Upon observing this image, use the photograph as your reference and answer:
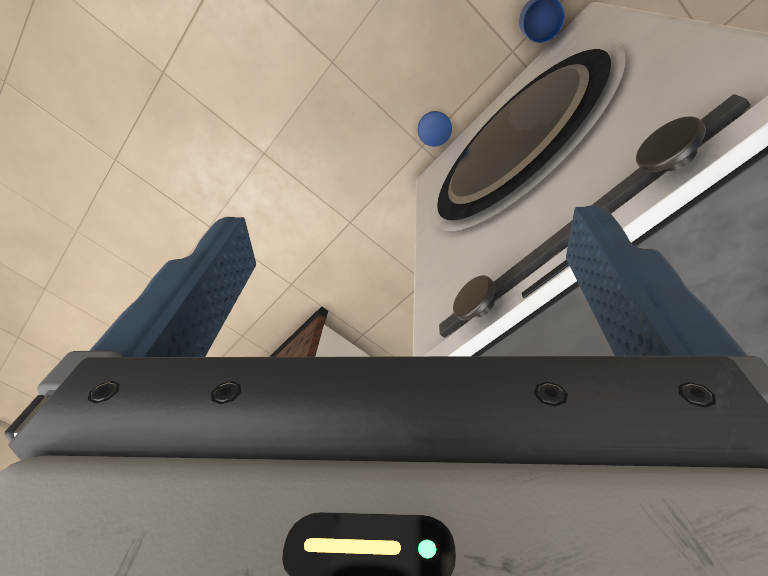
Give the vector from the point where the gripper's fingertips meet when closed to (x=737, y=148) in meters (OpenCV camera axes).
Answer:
(0.337, -0.118, 0.290)

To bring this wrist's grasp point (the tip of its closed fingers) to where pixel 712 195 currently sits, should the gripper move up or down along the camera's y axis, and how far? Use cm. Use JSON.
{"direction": "up", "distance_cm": 7.7}

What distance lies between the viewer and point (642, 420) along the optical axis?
6.5 cm

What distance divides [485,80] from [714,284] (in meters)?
0.886

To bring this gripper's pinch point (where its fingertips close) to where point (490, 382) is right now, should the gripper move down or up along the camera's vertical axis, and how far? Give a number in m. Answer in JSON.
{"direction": "down", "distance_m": 0.033}

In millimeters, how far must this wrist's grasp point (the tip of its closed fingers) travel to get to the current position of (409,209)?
1305

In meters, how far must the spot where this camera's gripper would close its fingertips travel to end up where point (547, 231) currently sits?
0.544

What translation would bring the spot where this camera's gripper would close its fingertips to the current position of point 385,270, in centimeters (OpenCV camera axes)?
(-0.2, -4.2, 141.5)

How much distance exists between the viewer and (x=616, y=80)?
746 mm

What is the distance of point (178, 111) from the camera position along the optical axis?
4.335 ft

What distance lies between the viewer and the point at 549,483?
57mm

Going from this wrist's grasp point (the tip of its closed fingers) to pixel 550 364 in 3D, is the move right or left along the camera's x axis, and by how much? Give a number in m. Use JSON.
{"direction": "right", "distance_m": 0.019}

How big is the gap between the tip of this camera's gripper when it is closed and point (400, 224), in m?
1.328

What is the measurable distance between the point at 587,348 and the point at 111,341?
0.593 meters

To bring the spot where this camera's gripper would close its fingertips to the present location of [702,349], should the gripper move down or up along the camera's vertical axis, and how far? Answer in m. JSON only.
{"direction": "down", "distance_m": 0.030}

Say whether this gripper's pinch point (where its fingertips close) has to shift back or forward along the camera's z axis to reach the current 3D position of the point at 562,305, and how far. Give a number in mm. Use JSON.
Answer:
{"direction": "forward", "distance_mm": 401}

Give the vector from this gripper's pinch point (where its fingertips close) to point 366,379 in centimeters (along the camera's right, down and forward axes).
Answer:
(-1.0, 3.3, -8.8)

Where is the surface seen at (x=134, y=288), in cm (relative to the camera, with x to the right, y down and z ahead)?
(-90.8, 0.2, 169.1)

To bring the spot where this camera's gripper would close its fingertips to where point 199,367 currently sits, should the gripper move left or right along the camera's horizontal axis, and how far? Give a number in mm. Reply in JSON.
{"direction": "left", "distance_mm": 39}

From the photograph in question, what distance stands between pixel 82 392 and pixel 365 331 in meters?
1.666
